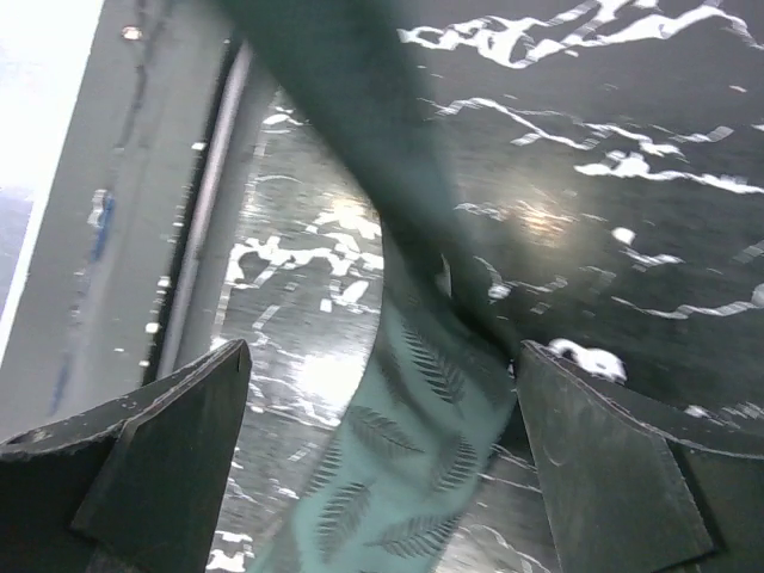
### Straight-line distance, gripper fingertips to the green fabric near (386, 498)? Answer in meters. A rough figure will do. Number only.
0.10

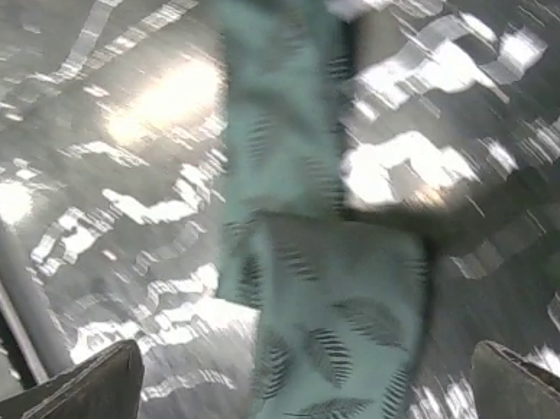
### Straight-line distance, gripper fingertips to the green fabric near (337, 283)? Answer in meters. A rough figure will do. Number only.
0.10

